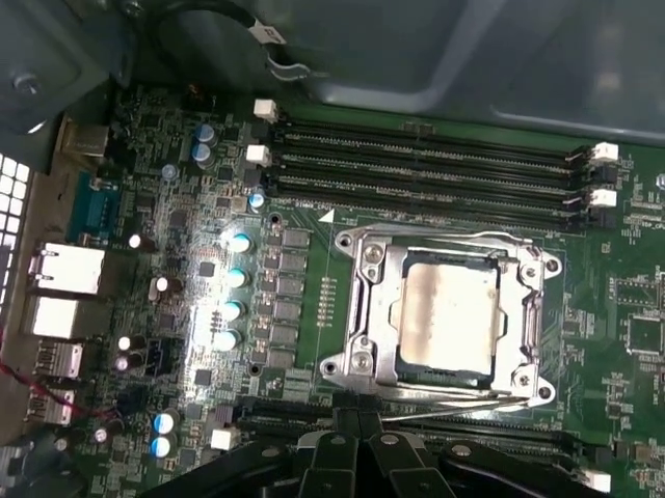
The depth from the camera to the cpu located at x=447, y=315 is 17.6 centimetres.
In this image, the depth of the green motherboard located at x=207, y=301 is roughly 18.2 centimetres.
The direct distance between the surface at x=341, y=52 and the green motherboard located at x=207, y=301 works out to 11.9 centimetres.
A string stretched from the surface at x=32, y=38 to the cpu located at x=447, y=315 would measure 17.0 centimetres.
